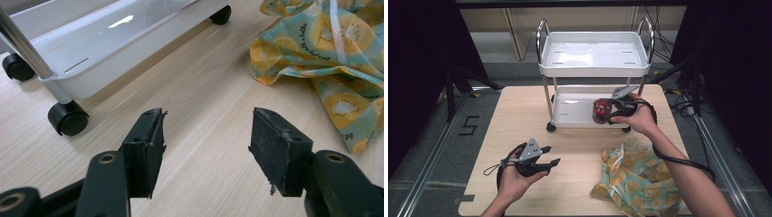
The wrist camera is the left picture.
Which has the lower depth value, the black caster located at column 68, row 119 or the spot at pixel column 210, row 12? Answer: The black caster located at column 68, row 119.
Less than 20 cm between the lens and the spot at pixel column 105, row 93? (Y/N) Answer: N.
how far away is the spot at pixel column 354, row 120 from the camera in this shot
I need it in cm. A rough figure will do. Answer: About 19 cm.
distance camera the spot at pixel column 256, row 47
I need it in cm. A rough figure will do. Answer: About 25 cm.
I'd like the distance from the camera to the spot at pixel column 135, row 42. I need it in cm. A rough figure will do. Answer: About 23 cm.
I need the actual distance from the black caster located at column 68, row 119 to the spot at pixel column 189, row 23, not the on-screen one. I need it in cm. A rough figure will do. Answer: About 20 cm.
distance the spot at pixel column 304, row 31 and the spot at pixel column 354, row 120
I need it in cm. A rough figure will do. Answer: About 10 cm.
